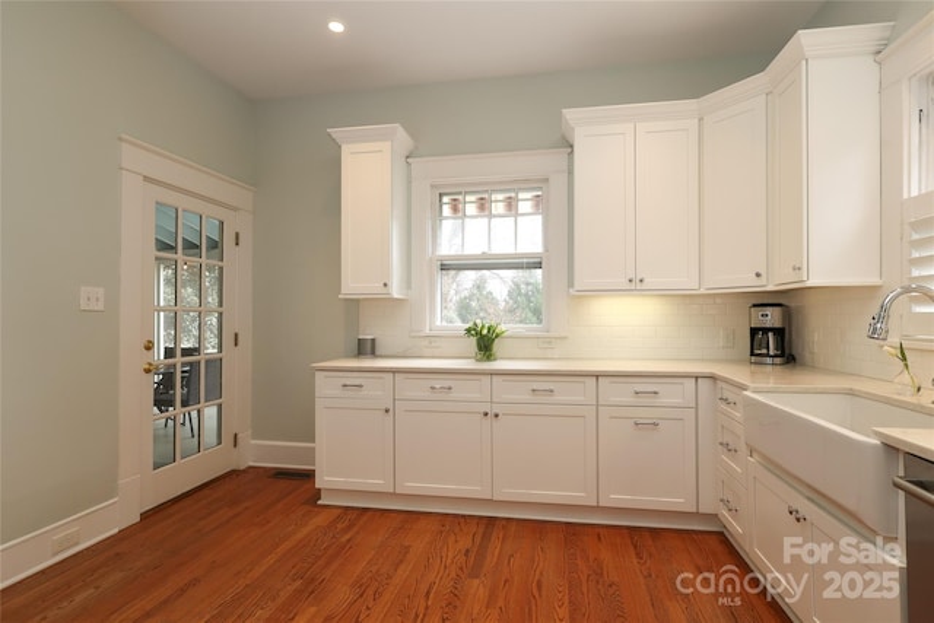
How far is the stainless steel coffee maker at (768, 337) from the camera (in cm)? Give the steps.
Opposite edges: (771, 303), (771, 364)
Real size ≈ 37.1 cm
Size in pixels = 364 − 303 = 61 px
Focal length ≈ 470 px
Distance from the camera = focal length × real size ÷ size in pixels = 470 × 37.1 ÷ 61 = 285.9 cm
